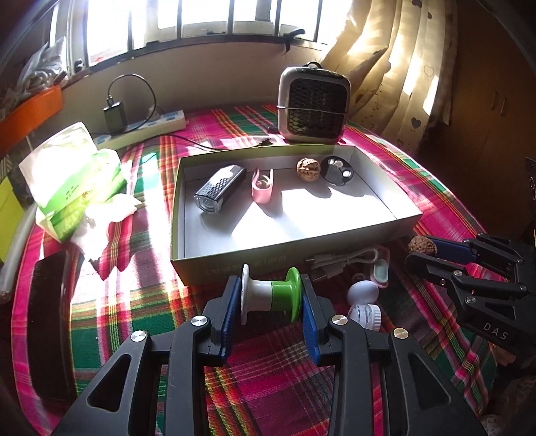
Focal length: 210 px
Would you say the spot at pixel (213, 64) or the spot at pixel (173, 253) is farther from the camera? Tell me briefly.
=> The spot at pixel (213, 64).
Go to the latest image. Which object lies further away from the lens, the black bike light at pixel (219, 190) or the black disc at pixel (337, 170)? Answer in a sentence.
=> I think the black disc.
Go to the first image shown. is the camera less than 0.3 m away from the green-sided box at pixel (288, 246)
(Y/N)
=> Y
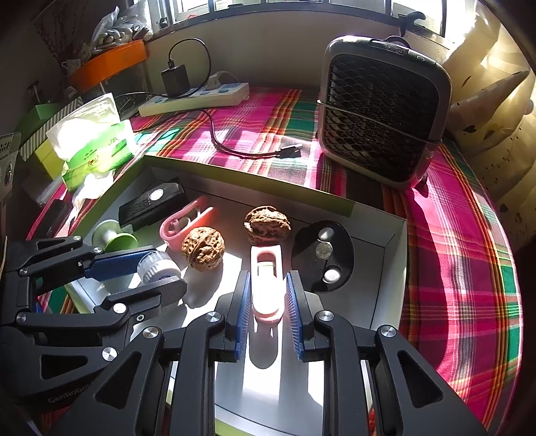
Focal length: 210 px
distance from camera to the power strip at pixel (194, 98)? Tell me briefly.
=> 0.317 m from the camera.
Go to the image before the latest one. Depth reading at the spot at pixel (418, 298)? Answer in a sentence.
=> I'd estimate 0.149 m.
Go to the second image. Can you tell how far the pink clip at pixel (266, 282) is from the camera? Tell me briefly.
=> About 0.108 m from the camera.
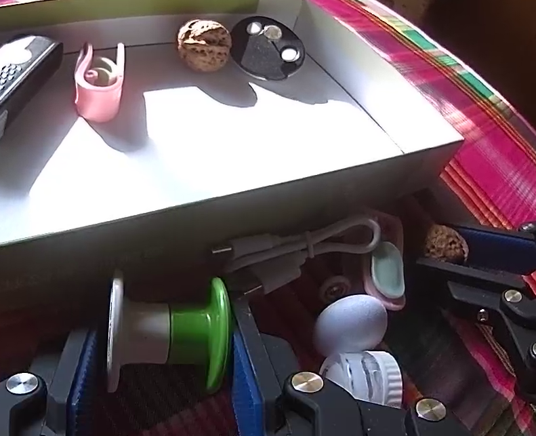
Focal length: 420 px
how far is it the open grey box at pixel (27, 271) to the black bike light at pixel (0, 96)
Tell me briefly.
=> Best guess: 0.082 m.
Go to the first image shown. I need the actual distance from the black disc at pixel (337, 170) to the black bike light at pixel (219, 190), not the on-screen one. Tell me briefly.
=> approx 0.148 m
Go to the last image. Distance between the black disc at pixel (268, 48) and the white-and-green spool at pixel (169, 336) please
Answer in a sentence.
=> I get 0.179 m.
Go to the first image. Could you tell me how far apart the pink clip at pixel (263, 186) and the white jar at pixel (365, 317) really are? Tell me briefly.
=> About 0.160 m, straight-line.
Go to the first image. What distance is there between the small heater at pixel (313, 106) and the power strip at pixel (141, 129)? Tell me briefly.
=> 0.328 m
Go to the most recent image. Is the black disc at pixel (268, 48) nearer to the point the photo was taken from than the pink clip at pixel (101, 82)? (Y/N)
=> N
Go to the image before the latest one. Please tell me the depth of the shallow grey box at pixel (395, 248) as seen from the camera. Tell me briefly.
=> About 0.113 m from the camera.
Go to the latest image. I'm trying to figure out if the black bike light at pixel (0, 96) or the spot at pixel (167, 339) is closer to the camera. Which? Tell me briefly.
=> The spot at pixel (167, 339), by the look of it.
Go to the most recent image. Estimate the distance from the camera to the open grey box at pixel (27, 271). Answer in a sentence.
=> It's 0.097 m away.
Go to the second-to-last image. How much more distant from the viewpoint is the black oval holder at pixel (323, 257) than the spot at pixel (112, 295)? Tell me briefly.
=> Looks like 0.036 m.
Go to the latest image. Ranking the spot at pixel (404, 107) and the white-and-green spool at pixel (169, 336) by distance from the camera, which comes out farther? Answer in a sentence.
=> That would be the spot at pixel (404, 107).
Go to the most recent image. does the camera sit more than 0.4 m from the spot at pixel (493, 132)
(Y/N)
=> N
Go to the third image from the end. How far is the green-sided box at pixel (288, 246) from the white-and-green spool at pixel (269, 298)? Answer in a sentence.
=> That's roughly 0.049 m.
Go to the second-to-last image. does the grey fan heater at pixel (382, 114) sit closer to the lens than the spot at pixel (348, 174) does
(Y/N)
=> Y
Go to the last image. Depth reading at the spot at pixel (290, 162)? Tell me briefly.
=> Close to 0.192 m.
